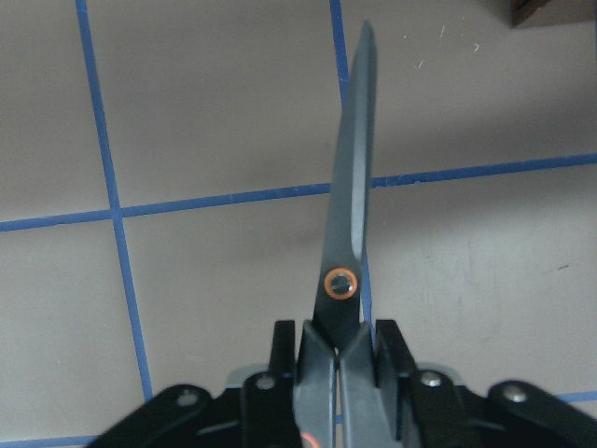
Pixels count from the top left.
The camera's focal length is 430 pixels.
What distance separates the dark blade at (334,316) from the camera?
I'd estimate 138 mm.
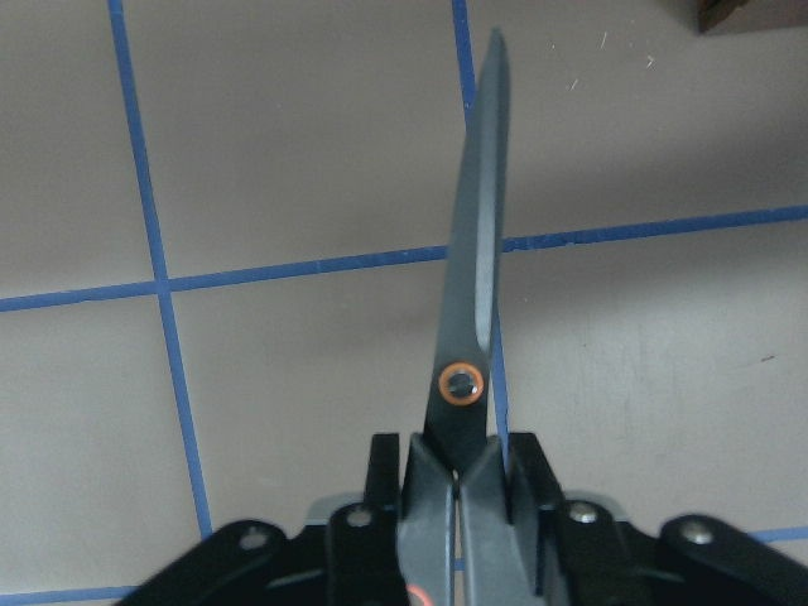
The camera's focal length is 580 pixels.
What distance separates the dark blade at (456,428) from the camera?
I'd estimate 137 mm.
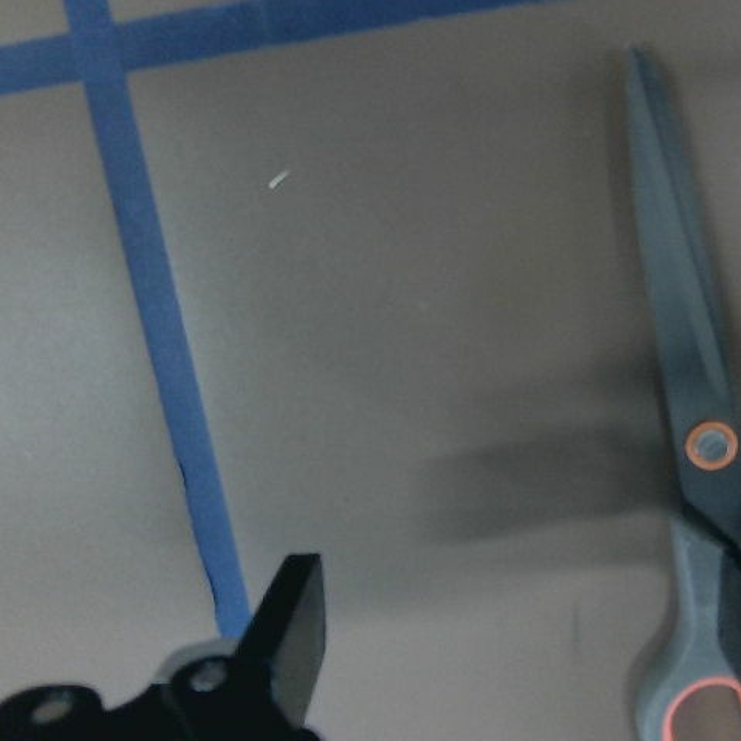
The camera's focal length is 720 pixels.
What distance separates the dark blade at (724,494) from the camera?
I'd estimate 158 mm.
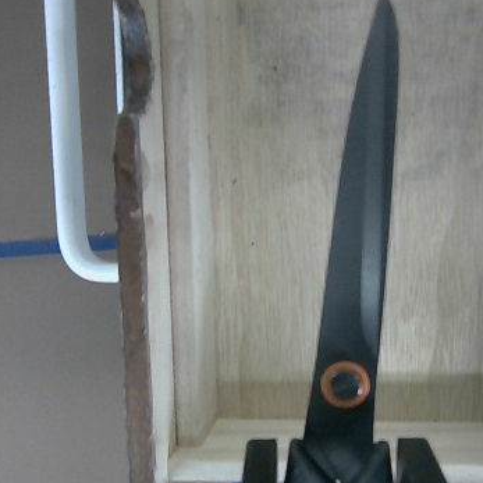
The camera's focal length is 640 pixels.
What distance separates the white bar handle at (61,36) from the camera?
I'd estimate 254 mm.
